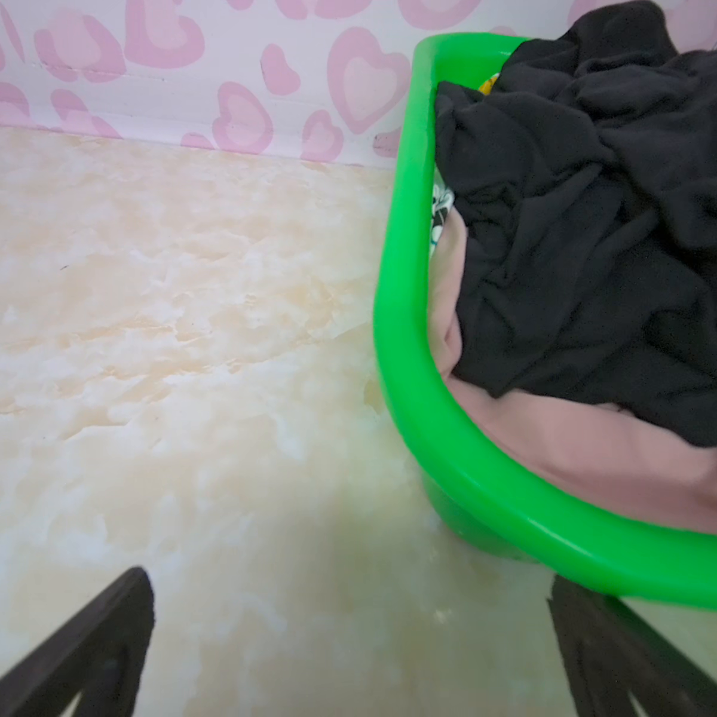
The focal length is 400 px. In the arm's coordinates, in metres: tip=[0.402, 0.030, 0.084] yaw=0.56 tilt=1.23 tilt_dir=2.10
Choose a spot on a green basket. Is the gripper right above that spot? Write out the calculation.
Green basket: pixel (406, 347)
Spot straight below the gripper: (328, 647)
Error right in the picture ≈ 0.014 m
Error up in the picture ≈ 0.047 m
Picture right, in the arm's axes = (cos(yaw), sin(yaw)) = (cos(0.56), sin(0.56)) = (0.847, 0.531)
Picture up, in the arm's axes = (-sin(yaw), cos(yaw)) = (-0.531, 0.847)
Move = error right × picture right + error up × picture up = 0.014 × (0.847, 0.531) + 0.047 × (-0.531, 0.847) = (-0.013, 0.047) m
Goal = tip + move = (0.402, 0.030) + (-0.013, 0.047) = (0.389, 0.077) m
Distance to move = √((-0.013)² + 0.047²) = 0.049 m
Lined up (within 0.02 m)? 0.049 ≥ 0.02, so no
